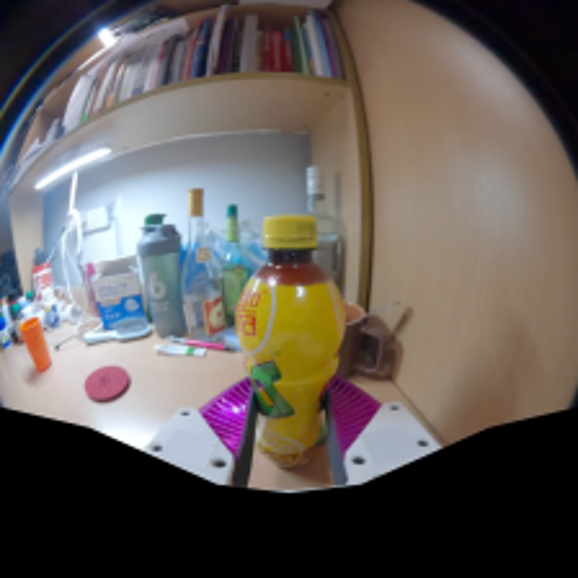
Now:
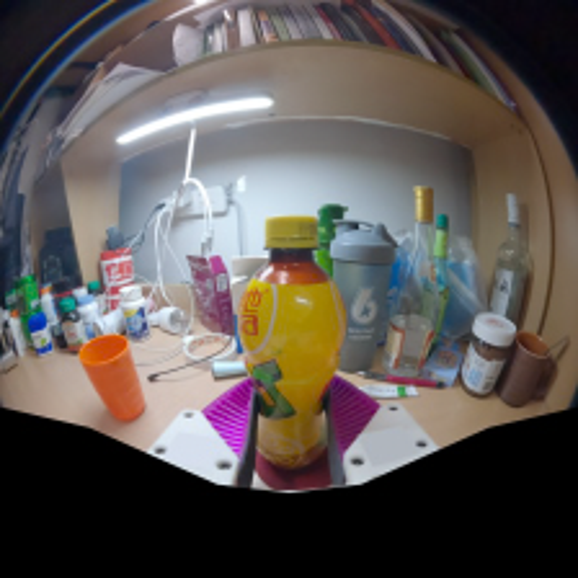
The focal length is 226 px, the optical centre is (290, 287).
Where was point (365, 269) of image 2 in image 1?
[150, 259]
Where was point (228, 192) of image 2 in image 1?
[109, 210]
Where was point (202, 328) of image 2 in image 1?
[90, 317]
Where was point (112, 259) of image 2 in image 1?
[38, 272]
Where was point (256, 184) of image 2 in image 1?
[128, 201]
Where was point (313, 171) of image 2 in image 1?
[167, 183]
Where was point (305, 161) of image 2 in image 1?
[161, 175]
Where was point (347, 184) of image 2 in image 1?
hidden
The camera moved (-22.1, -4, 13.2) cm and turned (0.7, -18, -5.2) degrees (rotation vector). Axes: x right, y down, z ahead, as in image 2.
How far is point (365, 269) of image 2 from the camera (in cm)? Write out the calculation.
Same point in image 1: (150, 259)
Lens distortion: too large to triangulate
Depth by eye ~ 27.5 cm
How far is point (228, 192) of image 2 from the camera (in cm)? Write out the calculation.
Same point in image 1: (109, 210)
Lens distortion: too large to triangulate
Depth by eye ~ 56.9 cm
